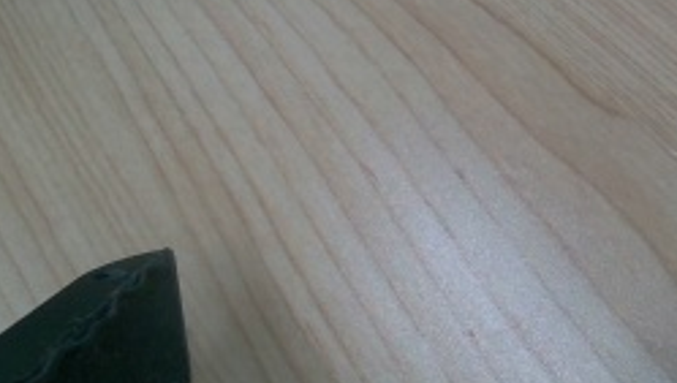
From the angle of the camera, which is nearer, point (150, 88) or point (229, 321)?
point (229, 321)

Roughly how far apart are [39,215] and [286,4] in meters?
0.067

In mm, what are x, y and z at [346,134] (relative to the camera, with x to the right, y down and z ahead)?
(2, -11, 118)

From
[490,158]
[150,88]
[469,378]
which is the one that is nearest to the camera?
[469,378]

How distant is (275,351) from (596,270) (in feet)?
0.184

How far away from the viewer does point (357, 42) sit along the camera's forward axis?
0.428ft

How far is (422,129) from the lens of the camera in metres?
0.116

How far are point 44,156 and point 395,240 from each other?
0.072 m

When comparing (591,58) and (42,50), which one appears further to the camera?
(42,50)

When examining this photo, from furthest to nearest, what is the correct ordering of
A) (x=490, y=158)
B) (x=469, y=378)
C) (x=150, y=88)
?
1. (x=150, y=88)
2. (x=490, y=158)
3. (x=469, y=378)

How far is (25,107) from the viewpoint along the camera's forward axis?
132 mm

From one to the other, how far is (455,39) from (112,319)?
9.0 centimetres

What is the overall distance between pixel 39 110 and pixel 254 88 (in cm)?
4.4

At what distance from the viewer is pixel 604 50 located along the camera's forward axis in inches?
4.76

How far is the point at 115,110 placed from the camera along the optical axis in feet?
0.424

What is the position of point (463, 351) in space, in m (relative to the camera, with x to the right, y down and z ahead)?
(0.020, 0.026, 0.093)

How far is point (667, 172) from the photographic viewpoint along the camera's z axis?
104mm

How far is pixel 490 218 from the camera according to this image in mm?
105

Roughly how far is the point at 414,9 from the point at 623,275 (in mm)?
74

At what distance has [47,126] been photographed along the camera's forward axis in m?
0.129

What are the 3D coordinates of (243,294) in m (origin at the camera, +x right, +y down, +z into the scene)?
(-0.016, 0.018, 0.104)

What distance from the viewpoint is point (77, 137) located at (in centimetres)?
12.7

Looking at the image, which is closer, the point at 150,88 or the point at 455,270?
the point at 455,270
